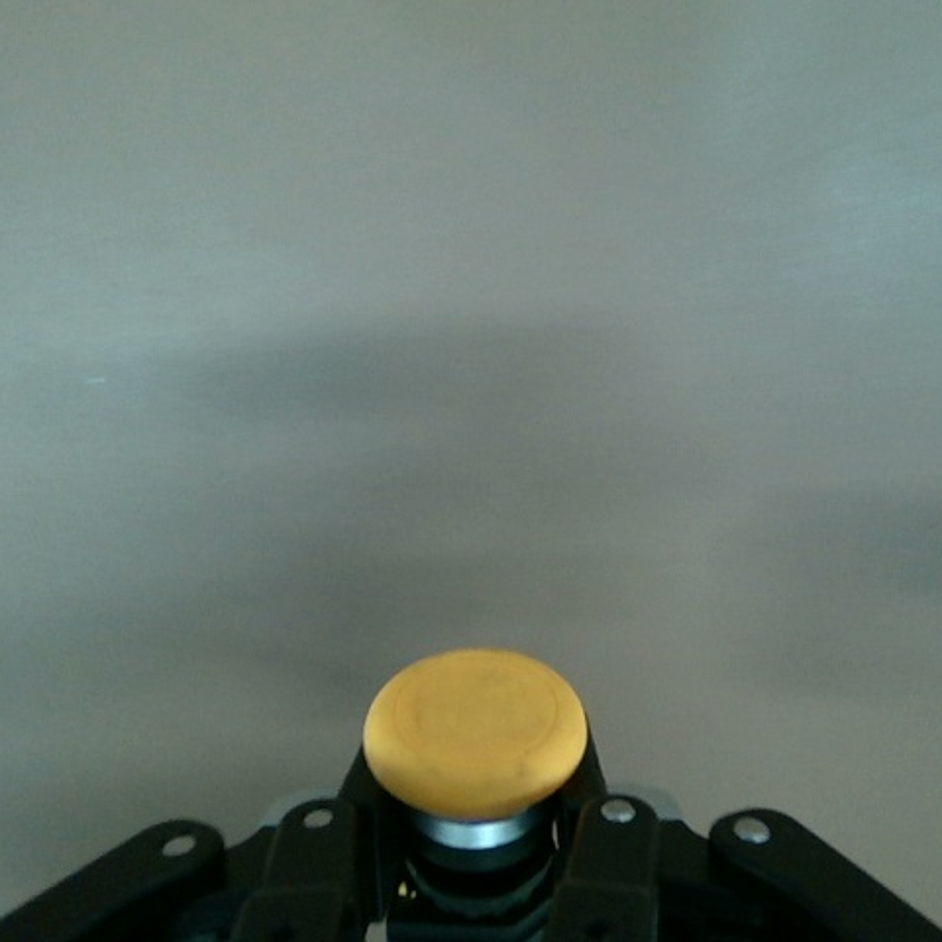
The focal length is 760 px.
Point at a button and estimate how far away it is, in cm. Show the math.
Pixel: (477, 731)
Endpoints: (364, 733), (585, 733)
Span in the image = 585 − 364 = 221 px
True span ≈ 3.9 cm
Distance from the camera = focal length × true span / span in the image = 760 × 3.9 / 221 = 13.4 cm
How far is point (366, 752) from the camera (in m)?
0.13
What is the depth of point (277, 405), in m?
0.29
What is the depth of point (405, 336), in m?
0.28
